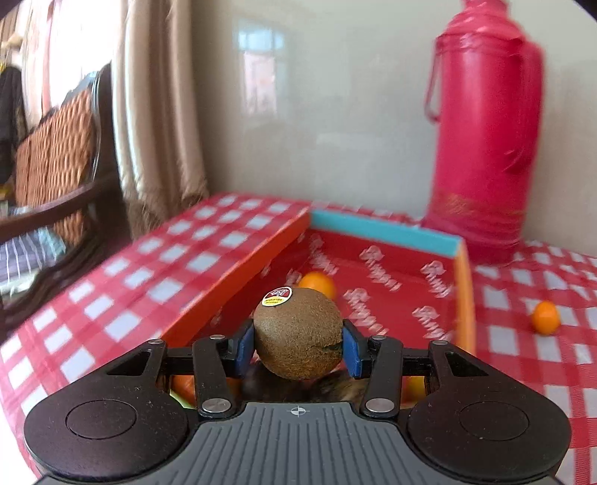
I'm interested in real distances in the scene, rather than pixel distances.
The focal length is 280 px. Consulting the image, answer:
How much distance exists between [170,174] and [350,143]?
378 mm

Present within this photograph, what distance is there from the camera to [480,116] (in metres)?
0.23

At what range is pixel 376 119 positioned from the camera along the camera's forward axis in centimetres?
41.7

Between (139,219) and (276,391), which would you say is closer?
(276,391)

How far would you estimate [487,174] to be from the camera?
0.25 metres

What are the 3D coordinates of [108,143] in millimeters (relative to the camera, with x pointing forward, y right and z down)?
(537, -476, -288)

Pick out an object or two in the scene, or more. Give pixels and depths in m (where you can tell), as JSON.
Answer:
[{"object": "brown kiwi", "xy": [297, 336], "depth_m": 0.124}, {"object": "red cardboard box", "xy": [465, 299], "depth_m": 0.176}, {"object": "tall red thermos", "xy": [485, 149], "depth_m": 0.243}, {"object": "small orange", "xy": [319, 285]}, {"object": "wooden chair", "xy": [63, 168]}]

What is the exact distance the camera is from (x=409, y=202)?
458 millimetres

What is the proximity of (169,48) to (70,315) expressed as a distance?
52.3cm

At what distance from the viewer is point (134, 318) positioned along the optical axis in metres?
0.24

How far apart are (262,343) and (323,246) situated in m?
0.20

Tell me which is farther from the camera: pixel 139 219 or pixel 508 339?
pixel 139 219

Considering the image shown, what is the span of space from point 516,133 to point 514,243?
0.482ft

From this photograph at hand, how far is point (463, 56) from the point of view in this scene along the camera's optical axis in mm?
210

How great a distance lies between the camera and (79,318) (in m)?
0.23

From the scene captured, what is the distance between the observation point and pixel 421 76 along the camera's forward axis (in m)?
0.35

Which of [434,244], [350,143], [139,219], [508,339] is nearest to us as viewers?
[508,339]

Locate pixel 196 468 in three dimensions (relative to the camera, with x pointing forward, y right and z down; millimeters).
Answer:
(39, -19, 40)
